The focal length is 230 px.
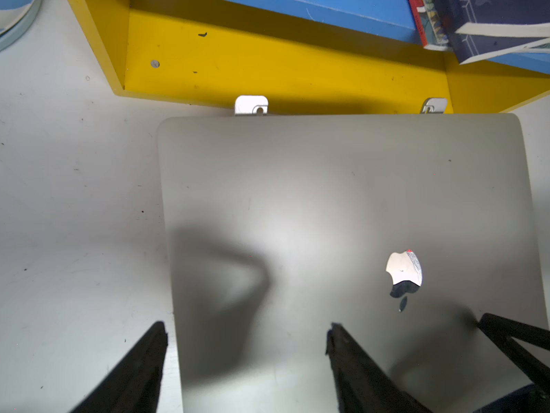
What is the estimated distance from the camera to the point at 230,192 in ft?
0.430

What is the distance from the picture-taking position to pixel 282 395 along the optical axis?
0.134 meters

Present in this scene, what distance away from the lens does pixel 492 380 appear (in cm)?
19.9

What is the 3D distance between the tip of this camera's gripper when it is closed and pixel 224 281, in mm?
36

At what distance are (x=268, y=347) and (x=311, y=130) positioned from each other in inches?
4.94

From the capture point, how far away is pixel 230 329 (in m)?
0.125

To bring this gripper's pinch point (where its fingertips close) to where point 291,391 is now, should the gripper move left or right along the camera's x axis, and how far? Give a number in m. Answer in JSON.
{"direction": "right", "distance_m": 0.020}

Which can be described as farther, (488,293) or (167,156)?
(488,293)

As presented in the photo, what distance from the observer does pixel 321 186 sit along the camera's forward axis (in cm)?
15.3

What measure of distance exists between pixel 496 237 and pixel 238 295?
21.6cm

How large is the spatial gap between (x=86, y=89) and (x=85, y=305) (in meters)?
0.216

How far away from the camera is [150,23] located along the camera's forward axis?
0.851ft

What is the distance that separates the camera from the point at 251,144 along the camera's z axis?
5.47 inches

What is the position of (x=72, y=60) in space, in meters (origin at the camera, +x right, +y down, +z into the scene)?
(-0.229, -0.154, 0.234)

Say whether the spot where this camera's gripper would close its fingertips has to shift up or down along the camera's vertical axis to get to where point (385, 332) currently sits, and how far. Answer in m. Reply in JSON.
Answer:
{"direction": "down", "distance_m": 0.029}

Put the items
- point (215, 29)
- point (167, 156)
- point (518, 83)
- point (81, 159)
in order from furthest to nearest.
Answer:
1. point (518, 83)
2. point (215, 29)
3. point (81, 159)
4. point (167, 156)

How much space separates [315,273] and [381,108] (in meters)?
0.309

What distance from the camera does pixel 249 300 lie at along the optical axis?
0.426ft

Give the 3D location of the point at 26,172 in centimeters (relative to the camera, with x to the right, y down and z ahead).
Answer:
(-25.0, -3.2, 20.6)

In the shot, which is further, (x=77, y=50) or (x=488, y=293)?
(x=77, y=50)

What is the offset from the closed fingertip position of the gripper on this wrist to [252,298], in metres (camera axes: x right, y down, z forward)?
(-0.003, 0.000, 0.035)

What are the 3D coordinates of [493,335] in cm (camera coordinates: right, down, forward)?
(15.6, 8.7, 18.9)

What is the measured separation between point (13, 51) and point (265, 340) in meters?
0.365

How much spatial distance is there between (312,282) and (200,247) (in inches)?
2.80

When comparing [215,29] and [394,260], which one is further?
[215,29]

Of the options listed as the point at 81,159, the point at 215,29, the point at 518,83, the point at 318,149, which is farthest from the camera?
the point at 518,83

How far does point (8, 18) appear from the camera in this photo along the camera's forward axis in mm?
205
